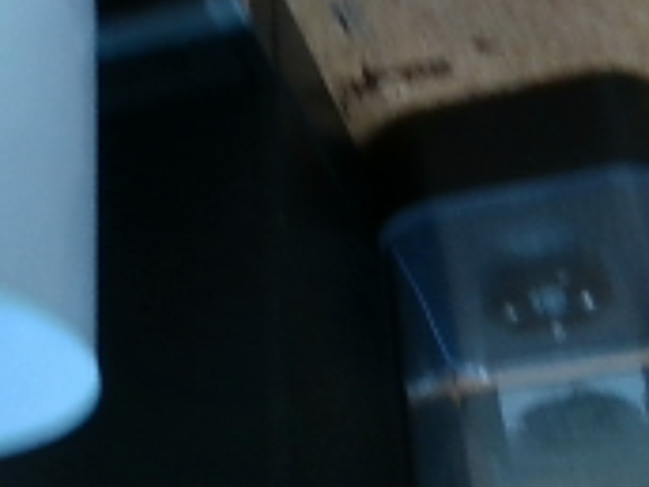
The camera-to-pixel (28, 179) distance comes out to 6 inches.
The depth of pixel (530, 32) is 11 inches.
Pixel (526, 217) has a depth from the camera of 11 inches.
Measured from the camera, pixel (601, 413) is 10 inches away.
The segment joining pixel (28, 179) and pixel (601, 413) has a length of 6 inches.
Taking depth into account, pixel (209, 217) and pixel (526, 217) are 4 inches apart.
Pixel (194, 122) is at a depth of 9 inches.
